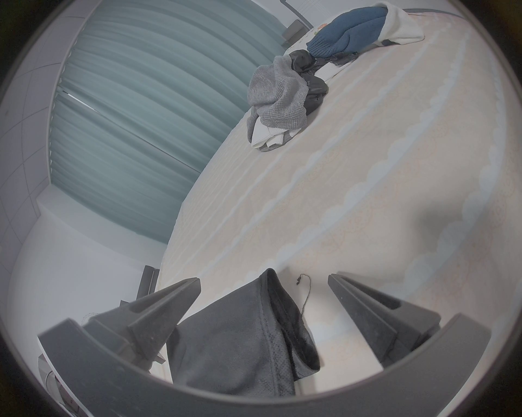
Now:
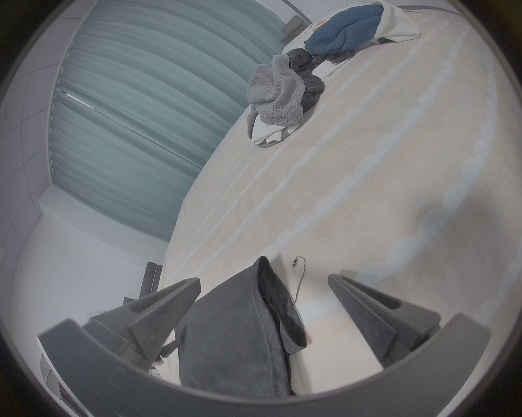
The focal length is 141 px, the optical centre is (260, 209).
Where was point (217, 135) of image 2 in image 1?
[216, 139]
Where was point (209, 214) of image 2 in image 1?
[207, 220]
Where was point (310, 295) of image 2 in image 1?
[318, 317]
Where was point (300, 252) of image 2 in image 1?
[304, 268]
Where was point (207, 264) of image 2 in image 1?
[203, 273]
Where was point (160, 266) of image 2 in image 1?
[157, 270]
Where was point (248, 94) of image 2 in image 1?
[249, 95]
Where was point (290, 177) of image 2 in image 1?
[293, 183]
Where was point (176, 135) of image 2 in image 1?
[175, 138]
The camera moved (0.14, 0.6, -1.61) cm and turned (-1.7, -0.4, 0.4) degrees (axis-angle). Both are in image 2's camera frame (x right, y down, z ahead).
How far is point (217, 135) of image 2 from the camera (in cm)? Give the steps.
Same point in image 1: (216, 139)
Lens distortion: too large to triangulate
Depth ~ 127.4 cm
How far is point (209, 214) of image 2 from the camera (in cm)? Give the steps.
Same point in image 1: (207, 220)
Lens distortion: small
Corrected for the turn = (207, 220) rotated by (1.7, 0.4, -0.4) degrees = (208, 216)
Shift in y = 216 - 214 = 2 px, too small to triangulate
Depth ~ 40.8 cm
